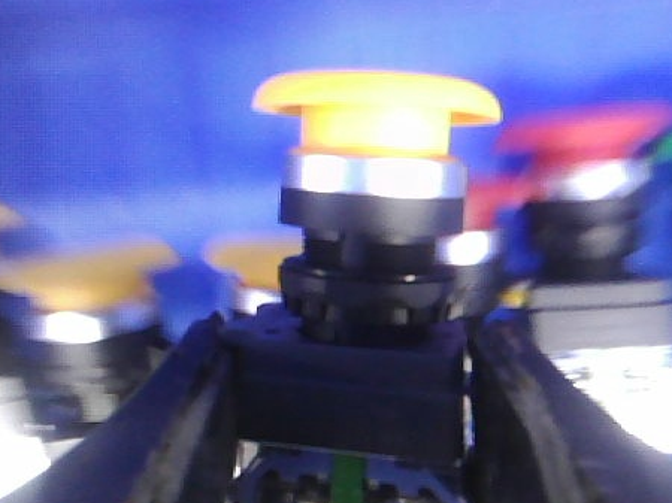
Tell me the distance from the camera to the spot at (x=314, y=91).
The depth is 10.7 cm.
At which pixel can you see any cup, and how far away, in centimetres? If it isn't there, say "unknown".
unknown
How far is the spot at (x=287, y=272) from me, looking through this camera?
Maybe 11.3 cm.
